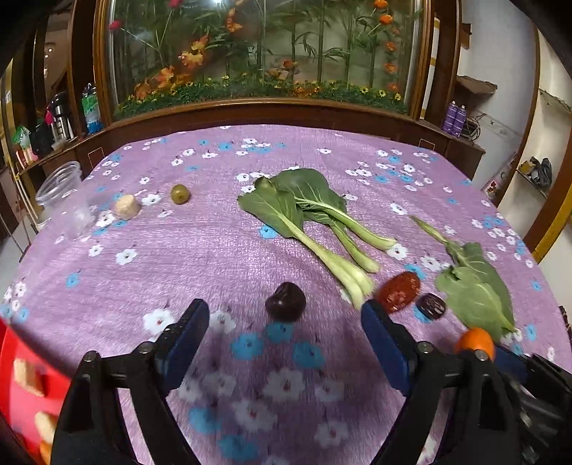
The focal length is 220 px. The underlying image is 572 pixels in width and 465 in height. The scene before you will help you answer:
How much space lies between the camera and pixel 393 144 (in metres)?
0.450

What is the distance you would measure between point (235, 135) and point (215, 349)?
0.416 m

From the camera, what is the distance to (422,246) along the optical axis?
0.213 m

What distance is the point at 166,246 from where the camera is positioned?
0.637ft

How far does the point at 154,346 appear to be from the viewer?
6.8 centimetres

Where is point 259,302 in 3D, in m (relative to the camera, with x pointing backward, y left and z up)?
(-0.160, 0.020, -0.046)

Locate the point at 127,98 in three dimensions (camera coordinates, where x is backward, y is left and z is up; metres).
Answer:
(-0.805, 0.900, 0.815)

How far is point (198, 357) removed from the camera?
0.410ft

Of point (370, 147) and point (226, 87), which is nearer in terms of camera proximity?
point (370, 147)

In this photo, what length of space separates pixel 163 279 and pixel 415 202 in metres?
0.327

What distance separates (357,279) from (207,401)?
0.460ft

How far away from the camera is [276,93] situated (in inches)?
36.87

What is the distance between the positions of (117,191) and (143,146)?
189 millimetres

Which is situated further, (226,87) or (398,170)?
(226,87)

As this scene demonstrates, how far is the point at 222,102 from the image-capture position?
2.908 ft

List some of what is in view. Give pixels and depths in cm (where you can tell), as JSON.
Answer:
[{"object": "red tray", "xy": [21, 372]}, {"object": "dark plum", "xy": [285, 301], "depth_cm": 14.1}]

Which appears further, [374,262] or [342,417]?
[374,262]

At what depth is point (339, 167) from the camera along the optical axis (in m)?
0.333
